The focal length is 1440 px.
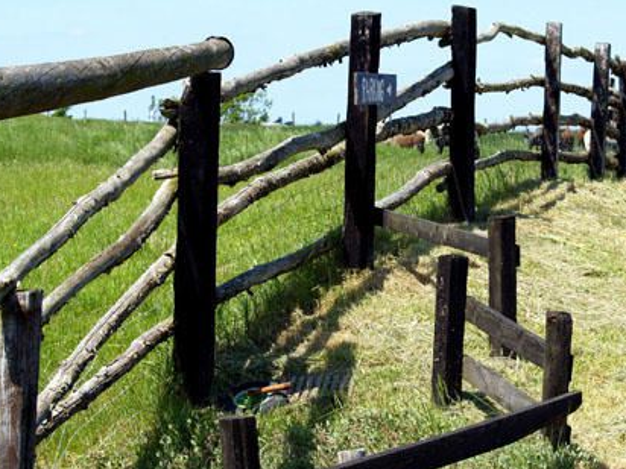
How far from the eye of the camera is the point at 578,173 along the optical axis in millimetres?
17075

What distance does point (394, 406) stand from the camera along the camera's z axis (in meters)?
7.80

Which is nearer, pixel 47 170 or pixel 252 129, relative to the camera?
pixel 47 170

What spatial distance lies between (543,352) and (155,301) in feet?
12.0

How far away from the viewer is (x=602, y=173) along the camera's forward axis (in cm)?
1691

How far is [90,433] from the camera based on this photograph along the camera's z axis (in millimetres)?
8232

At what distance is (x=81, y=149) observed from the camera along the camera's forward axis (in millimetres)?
19861

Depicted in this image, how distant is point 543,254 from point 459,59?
172 cm

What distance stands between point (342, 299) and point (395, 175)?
158 inches

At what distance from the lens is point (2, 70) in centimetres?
492

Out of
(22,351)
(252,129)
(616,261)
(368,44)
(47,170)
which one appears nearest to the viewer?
(22,351)

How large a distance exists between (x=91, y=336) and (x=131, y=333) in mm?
1742

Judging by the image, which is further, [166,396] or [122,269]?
[122,269]

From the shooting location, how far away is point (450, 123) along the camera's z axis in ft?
38.9

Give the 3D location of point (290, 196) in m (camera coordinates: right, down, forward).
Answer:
(-0.21, -0.36, 13.58)

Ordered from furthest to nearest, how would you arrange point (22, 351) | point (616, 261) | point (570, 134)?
point (570, 134)
point (616, 261)
point (22, 351)

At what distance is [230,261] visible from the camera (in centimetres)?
1064

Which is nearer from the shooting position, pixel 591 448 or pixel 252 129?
pixel 591 448

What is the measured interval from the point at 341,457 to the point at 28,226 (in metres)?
8.10

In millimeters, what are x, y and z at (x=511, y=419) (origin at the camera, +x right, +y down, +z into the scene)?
(852, 796, 6155)

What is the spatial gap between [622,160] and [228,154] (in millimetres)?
5072

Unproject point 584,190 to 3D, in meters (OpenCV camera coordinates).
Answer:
(2.80, -0.46, 14.77)

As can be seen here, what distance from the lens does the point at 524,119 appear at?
48.6 ft
